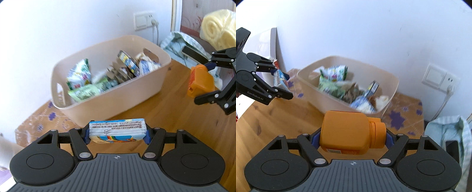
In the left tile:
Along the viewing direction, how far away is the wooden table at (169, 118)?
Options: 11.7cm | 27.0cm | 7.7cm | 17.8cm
27.0cm

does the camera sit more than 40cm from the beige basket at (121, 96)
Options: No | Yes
No

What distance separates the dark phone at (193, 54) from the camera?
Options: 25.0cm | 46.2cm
46.2cm

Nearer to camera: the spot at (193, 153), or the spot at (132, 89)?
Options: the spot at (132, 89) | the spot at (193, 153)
the spot at (193, 153)

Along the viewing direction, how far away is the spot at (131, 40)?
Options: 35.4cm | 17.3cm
35.4cm

